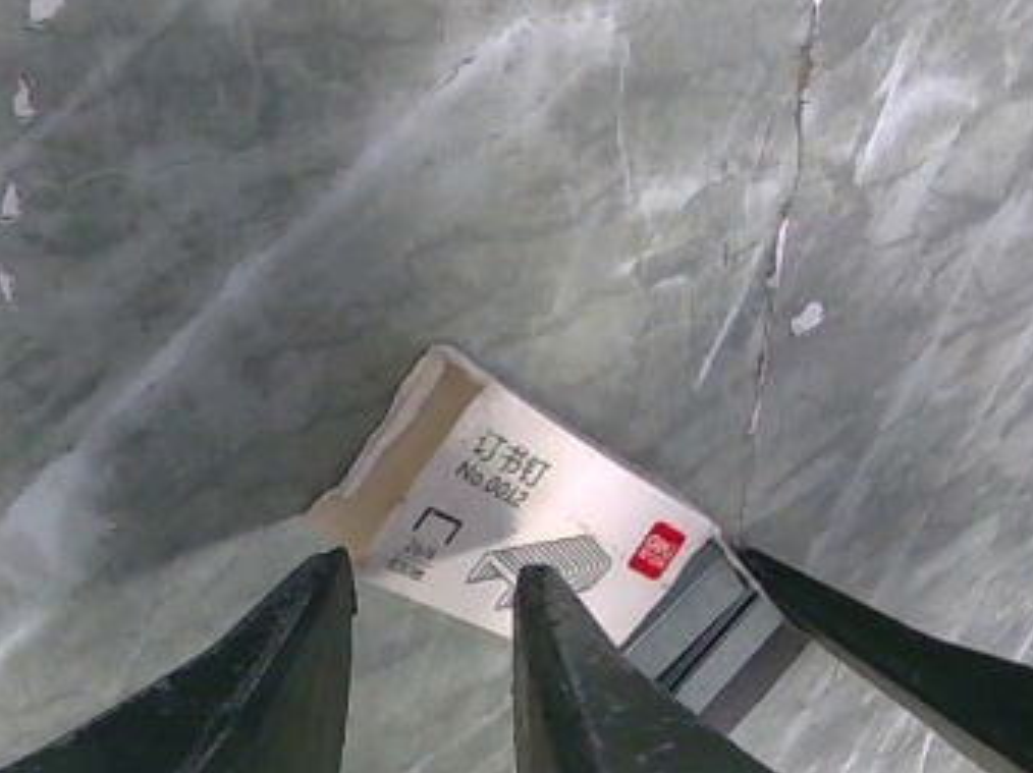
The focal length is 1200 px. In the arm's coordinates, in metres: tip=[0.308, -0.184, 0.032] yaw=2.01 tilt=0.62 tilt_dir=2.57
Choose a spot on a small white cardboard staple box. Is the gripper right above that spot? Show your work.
Small white cardboard staple box: pixel (472, 487)
Where the gripper would land: (360, 502)
Offset right in the picture: about 0.016 m
Offset up in the picture: about -0.001 m
Picture right, in the arm's axes = (cos(yaw), sin(yaw)) = (cos(2.01), sin(2.01)) = (-0.425, 0.905)
Picture up, in the arm's axes = (-sin(yaw), cos(yaw)) = (-0.905, -0.425)
Move = offset right * picture right + offset up * picture up = 0.016 * (-0.425, 0.905) + (-0.001) * (-0.905, -0.425) = (-0.006, 0.015) m
New position = tip + move = (0.308, -0.184) + (-0.006, 0.015) = (0.302, -0.169) m
Distance to move = sqrt((-0.006)^2 + 0.015^2) = 0.016 m
Lined up (within 0.02 m)? 0.016 < 0.02, so yes
